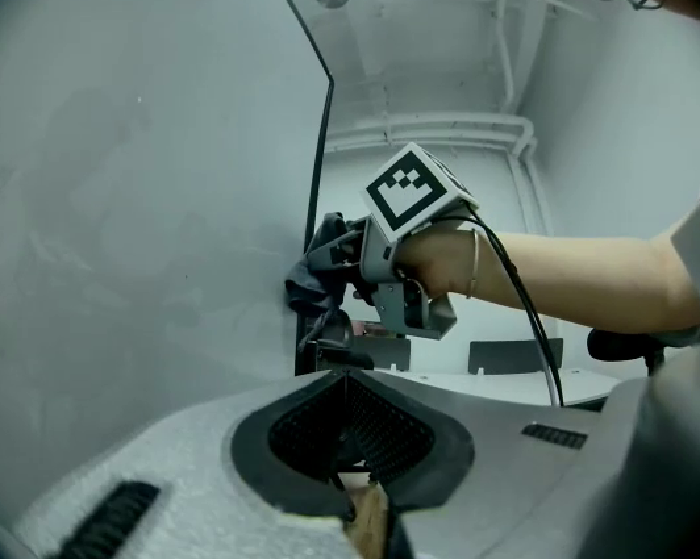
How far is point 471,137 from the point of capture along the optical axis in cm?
144.8

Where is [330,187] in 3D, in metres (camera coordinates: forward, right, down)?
(1.937, -0.195, -0.958)

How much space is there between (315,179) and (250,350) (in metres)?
0.290

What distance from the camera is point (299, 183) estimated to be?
27.7 cm

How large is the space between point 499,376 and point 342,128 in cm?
241.9

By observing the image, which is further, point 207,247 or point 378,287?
point 378,287

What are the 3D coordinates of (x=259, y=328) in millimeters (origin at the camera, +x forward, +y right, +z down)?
(206, -100, 55)

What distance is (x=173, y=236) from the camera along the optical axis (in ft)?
0.372

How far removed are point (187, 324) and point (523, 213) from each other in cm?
226.4

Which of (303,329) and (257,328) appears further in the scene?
(303,329)

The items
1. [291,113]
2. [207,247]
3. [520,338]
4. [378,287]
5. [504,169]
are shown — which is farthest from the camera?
[504,169]

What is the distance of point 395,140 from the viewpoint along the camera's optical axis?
1.637 m

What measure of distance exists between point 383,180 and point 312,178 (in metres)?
0.220

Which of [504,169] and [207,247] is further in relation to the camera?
[504,169]

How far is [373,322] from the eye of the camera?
1776 mm

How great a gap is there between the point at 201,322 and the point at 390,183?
0.186m

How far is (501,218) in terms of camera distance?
4.943ft

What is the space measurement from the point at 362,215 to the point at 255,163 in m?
1.719

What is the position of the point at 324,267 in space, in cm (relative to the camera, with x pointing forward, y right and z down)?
(22.0, -2.9, -1.3)

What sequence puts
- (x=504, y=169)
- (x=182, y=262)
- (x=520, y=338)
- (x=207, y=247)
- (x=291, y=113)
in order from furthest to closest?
(x=504, y=169), (x=520, y=338), (x=291, y=113), (x=207, y=247), (x=182, y=262)

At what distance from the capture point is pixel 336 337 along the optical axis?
2.802 feet

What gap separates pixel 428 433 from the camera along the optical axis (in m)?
0.055

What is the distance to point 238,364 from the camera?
17.3cm
